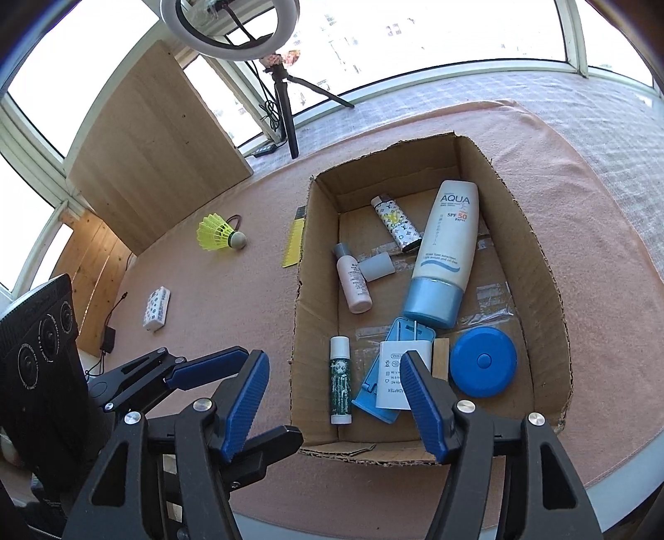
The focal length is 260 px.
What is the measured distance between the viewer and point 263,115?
18.36 inches

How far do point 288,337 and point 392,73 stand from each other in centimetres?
60.8

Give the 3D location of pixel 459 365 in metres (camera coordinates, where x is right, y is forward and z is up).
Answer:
(0.086, 0.154, -0.052)

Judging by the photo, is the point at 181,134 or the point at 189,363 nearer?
the point at 189,363

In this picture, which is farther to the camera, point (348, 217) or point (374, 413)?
point (348, 217)

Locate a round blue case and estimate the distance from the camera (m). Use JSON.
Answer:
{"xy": [483, 361], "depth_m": 0.147}

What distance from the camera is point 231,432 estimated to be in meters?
0.07

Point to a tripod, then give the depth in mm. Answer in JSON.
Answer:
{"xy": [286, 108], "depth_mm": 389}

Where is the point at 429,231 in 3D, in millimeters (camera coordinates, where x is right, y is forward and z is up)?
(81, 204, 48)

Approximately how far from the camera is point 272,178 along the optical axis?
0.44 m

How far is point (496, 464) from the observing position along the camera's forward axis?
12.3cm

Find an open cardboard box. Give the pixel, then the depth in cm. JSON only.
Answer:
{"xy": [299, 319], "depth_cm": 18.3}

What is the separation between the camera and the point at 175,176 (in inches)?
19.10

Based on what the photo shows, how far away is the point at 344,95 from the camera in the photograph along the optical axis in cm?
47.9

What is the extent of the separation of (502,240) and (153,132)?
0.66 m

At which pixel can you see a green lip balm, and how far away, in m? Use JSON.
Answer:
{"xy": [340, 380], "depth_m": 0.187}

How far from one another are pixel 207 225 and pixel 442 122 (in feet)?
1.32

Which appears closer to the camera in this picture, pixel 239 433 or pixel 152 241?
pixel 239 433

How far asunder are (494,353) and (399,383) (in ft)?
0.23

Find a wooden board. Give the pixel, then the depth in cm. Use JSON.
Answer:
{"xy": [158, 149], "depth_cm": 42.5}

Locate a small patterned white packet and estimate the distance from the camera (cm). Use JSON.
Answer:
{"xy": [157, 310], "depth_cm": 37.9}

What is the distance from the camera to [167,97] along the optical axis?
1.094 ft

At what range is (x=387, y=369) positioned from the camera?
0.532 feet
